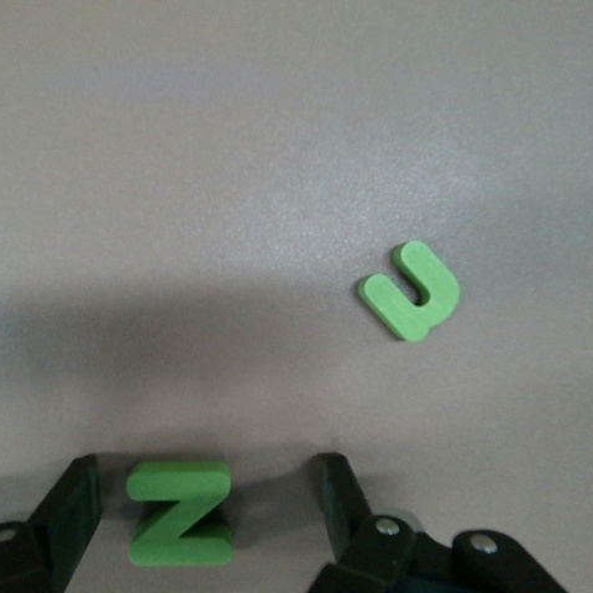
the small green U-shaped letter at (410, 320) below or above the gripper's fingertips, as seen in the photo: above
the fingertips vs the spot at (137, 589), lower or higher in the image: higher
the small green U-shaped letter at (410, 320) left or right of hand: right
